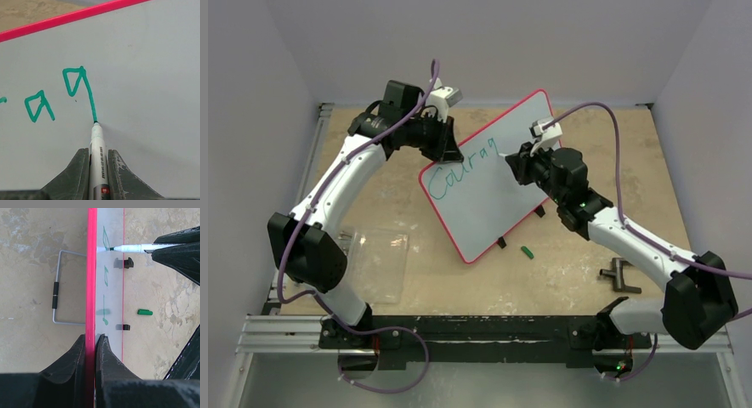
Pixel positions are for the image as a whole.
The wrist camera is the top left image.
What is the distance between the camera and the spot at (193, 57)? approximately 6.9 in
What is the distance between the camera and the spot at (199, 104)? approximately 7.3 in
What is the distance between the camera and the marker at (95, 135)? approximately 6.6 in
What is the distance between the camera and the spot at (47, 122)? approximately 7.4 in
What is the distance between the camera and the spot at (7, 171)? approximately 7.8 in
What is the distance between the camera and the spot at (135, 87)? approximately 7.1 in
